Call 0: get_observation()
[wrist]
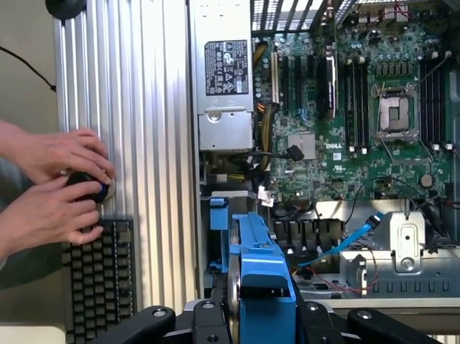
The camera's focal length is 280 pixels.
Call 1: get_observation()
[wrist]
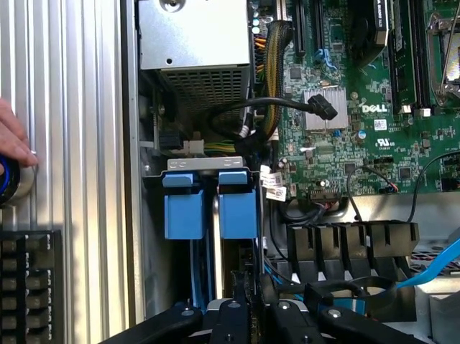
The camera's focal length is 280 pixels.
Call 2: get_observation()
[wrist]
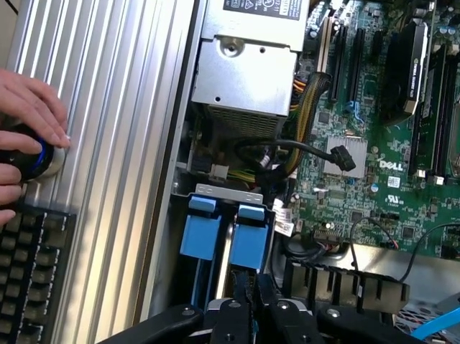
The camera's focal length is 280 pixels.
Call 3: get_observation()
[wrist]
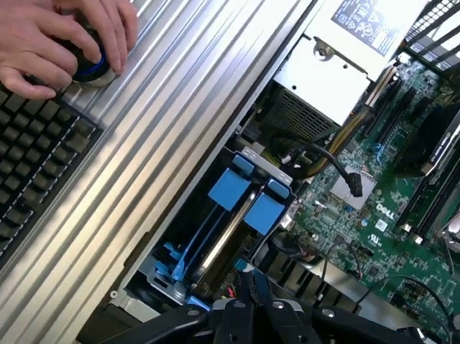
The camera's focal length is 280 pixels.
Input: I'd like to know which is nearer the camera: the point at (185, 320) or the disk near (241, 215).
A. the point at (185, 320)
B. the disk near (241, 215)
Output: A.
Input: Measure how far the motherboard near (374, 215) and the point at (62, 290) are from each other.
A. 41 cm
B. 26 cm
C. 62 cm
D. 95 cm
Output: A.
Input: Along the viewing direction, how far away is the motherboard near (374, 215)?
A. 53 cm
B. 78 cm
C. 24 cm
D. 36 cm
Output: D.
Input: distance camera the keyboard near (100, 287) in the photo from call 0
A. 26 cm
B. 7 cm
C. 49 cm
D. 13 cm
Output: C.
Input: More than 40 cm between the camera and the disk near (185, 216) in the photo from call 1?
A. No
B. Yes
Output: A.
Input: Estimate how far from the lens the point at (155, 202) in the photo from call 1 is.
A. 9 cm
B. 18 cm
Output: B.
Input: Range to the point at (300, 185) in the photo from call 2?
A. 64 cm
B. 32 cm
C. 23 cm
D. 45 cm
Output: B.
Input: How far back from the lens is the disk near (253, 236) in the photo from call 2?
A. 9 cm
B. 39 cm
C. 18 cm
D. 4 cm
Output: C.
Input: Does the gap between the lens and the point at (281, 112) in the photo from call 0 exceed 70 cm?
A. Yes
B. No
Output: B.
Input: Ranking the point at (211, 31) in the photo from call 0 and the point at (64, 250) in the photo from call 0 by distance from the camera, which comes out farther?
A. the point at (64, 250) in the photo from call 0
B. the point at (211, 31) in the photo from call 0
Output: A.
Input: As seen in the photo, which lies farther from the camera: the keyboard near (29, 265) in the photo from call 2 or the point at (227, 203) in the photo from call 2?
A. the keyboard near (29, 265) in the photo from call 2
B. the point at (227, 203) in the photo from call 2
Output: A.
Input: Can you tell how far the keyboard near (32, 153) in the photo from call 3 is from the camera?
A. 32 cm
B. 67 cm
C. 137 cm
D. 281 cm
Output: A.
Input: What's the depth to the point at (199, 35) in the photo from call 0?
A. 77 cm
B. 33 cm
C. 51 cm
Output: B.
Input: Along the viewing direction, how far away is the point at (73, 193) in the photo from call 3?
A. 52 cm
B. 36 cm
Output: B.
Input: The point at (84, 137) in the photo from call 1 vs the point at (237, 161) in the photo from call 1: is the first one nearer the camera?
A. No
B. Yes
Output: A.
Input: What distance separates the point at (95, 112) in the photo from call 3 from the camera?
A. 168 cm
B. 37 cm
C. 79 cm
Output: B.
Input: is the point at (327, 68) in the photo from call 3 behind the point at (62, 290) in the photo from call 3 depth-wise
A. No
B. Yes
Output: A.
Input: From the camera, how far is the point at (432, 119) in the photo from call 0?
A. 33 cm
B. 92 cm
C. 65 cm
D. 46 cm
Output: D.
